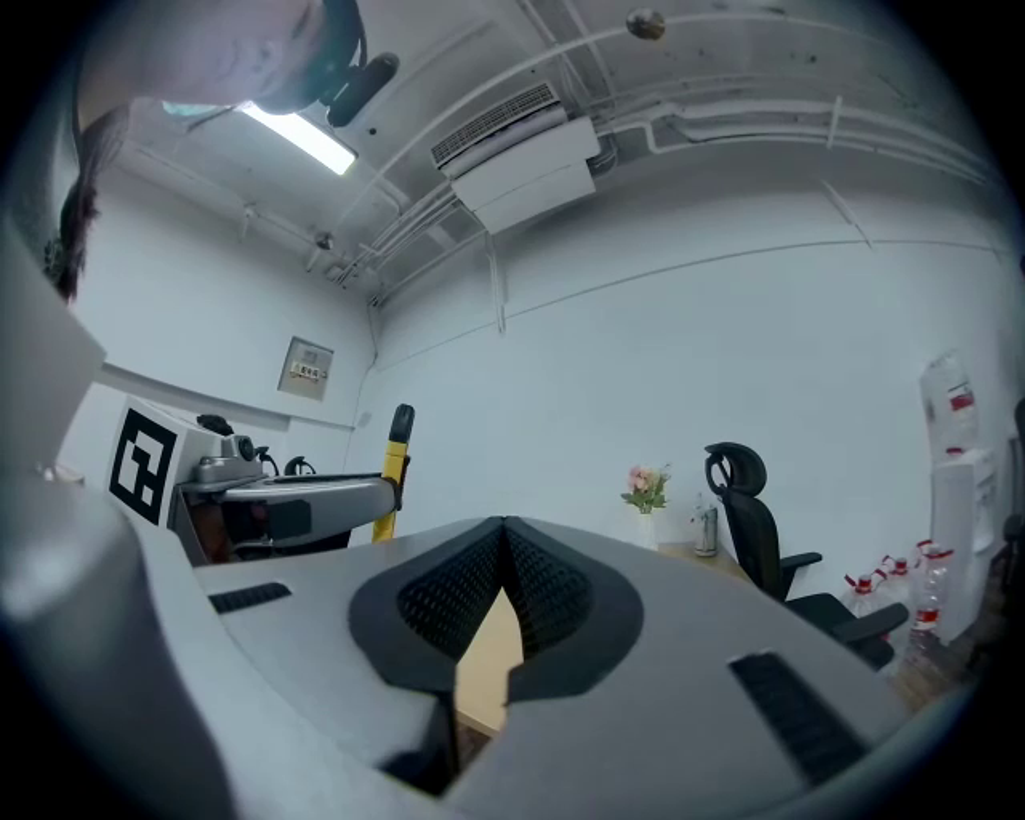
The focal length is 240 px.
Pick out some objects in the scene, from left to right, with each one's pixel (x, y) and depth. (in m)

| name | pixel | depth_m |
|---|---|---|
| pink flower bouquet | [646, 487] | 0.626 |
| white vase | [647, 538] | 0.586 |

